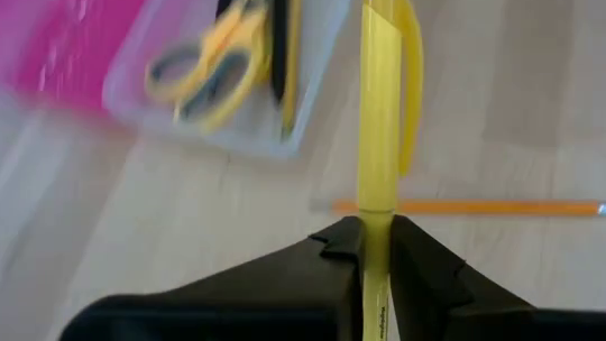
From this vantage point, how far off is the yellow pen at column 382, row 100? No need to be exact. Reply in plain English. Maybe 97 mm.
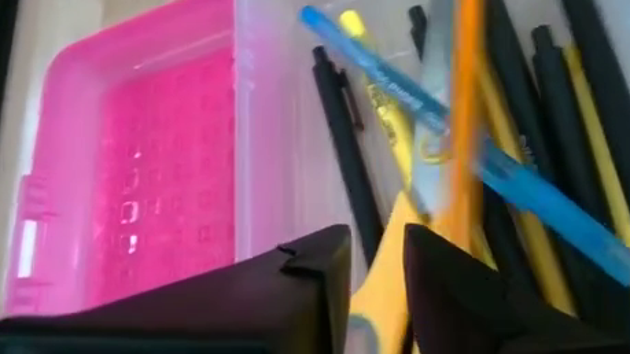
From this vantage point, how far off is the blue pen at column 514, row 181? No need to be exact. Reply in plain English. Maybe 141 mm.
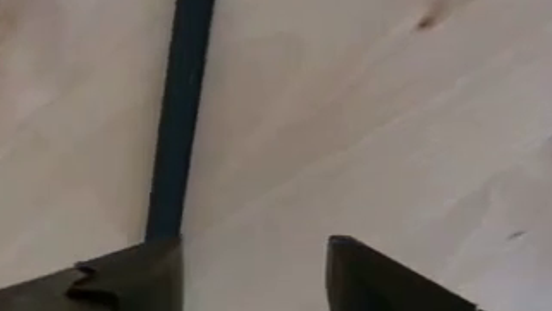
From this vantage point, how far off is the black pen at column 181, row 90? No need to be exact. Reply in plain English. Maybe 147 mm.
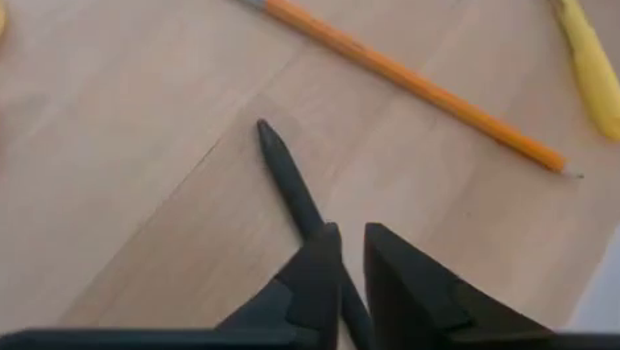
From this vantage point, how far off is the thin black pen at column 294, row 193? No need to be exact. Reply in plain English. Maybe 161 mm.
